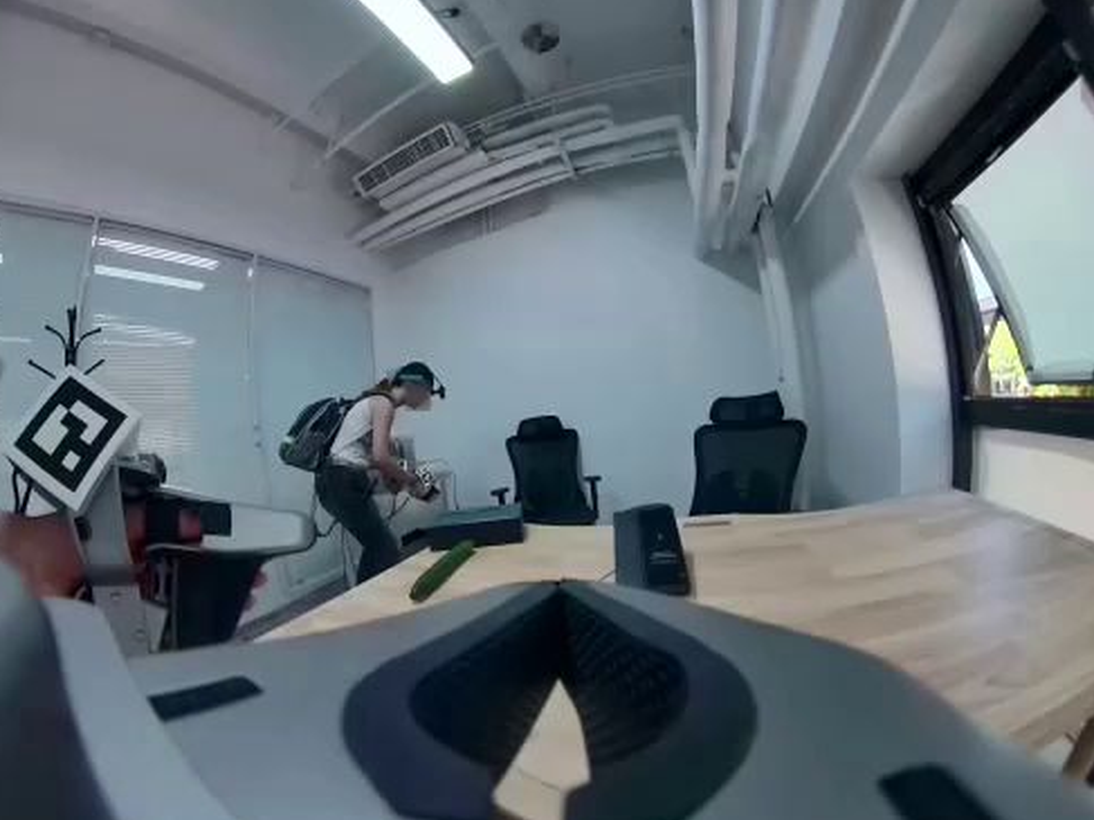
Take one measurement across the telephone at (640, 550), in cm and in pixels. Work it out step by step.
Physical span ≈ 11.5 cm
Edge pixels: (614, 550), (684, 550)
Apparent span = 684 - 614 = 70 px
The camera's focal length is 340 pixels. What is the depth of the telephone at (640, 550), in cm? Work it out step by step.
Distance = focal length · physical span / apparent span = 340 · 11.5 / 70 = 55.9 cm
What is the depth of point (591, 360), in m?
2.207
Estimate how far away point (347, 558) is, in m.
1.708
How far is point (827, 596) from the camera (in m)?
0.358
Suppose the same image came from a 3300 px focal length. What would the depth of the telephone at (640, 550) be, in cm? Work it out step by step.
Distance = focal length · physical span / apparent span = 3300 · 11.5 / 70 = 542.1 cm
